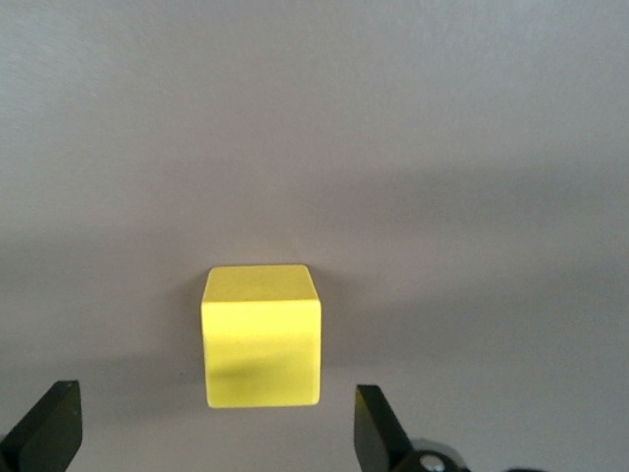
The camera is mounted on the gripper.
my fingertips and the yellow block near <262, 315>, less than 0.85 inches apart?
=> nope
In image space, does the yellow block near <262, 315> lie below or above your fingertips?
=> above
